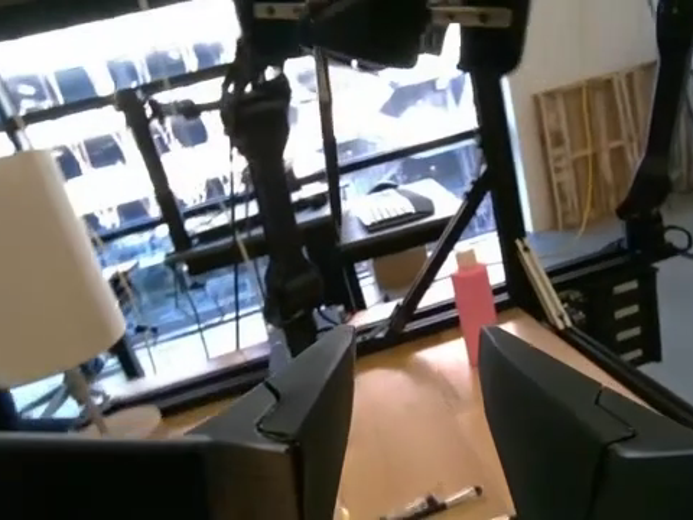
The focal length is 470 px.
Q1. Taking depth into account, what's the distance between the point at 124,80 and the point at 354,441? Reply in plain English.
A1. Close to 307.7 cm.

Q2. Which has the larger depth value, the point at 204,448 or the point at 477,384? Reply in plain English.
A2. The point at 477,384 is more distant.

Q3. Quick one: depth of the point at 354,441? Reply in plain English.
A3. Estimated at 54.9 cm.

